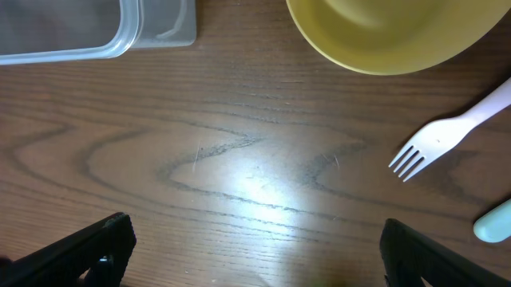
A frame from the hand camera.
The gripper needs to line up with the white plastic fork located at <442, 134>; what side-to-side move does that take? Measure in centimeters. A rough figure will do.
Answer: Right by 14 centimeters.
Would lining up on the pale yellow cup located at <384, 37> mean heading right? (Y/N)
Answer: Y.
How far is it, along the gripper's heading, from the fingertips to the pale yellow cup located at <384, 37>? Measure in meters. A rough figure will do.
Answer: Around 0.12 meters.
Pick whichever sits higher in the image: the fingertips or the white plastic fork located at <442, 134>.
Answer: The white plastic fork located at <442, 134>.
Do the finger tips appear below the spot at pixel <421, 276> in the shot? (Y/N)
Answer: N.
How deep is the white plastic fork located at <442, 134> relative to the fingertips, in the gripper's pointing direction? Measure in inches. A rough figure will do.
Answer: Around 4 inches.
